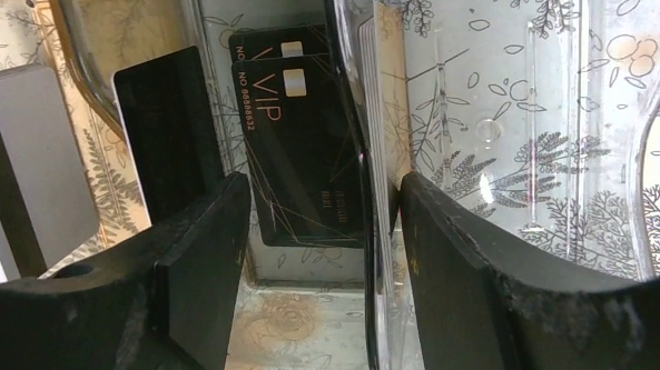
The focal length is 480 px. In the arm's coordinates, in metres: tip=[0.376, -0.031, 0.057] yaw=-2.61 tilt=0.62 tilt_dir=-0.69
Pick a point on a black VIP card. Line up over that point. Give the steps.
Black VIP card: at (299, 145)
Where the gripper would land: (349, 139)
Error right in the picture ~ -0.021 m
Error up in the picture ~ -0.004 m
Picture right, in the arm's axes = (cos(yaw), sin(yaw)) = (cos(-2.61), sin(-2.61)) = (-0.862, -0.507)
Picture up, in the arm's axes = (-sin(yaw), cos(yaw)) = (0.507, -0.862)
Move = error right * picture right + error up * picture up = -0.021 * (-0.862, -0.507) + (-0.004) * (0.507, -0.862) = (0.016, 0.014) m
Target = tip + move = (0.376, -0.031) + (0.016, 0.014) = (0.392, -0.017) m
Length of the move = sqrt(0.016**2 + 0.014**2) = 0.021 m
Lined up already (within 0.02 m)? 0.021 >= 0.02, so no
